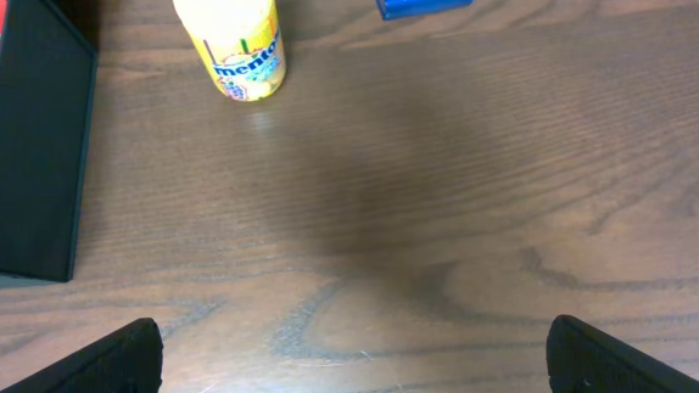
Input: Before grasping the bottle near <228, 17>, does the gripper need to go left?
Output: yep
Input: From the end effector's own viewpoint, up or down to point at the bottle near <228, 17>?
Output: up
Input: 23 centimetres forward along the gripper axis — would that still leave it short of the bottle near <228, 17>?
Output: nope
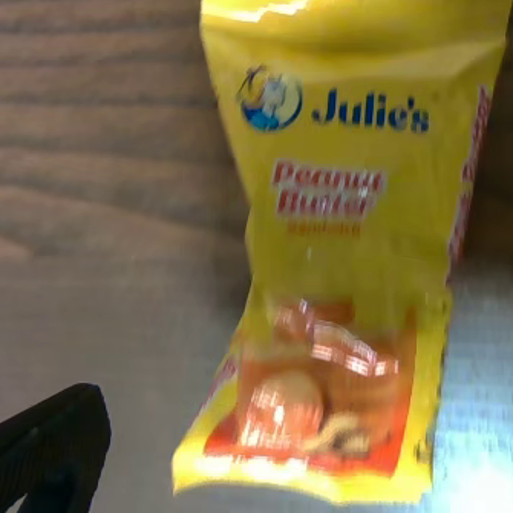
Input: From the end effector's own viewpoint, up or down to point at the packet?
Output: up
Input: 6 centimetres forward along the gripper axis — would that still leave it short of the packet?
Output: nope
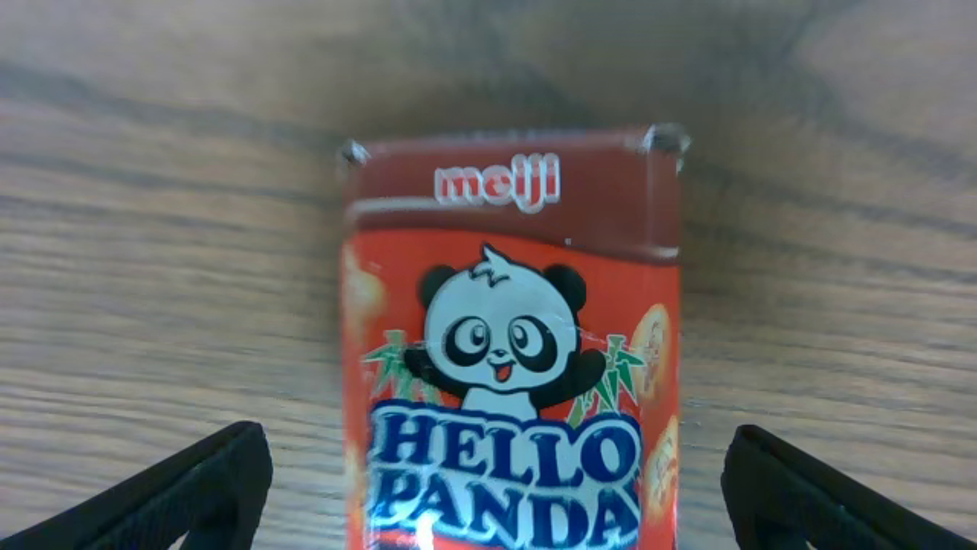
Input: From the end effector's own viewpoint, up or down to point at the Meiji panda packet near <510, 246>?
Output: up
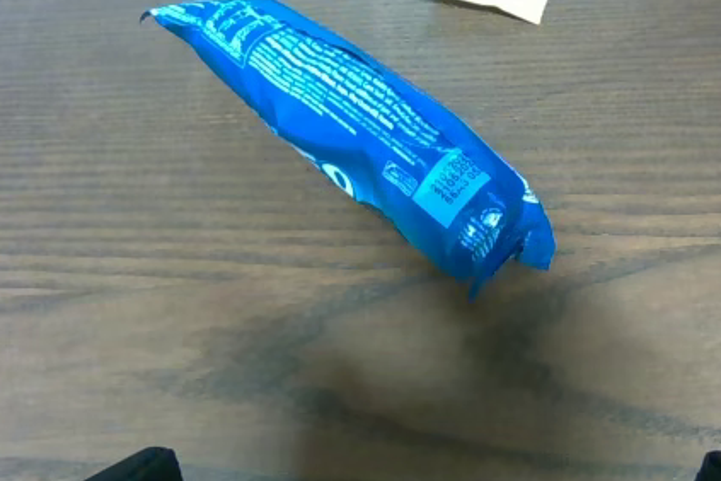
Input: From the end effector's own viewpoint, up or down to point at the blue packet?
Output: up
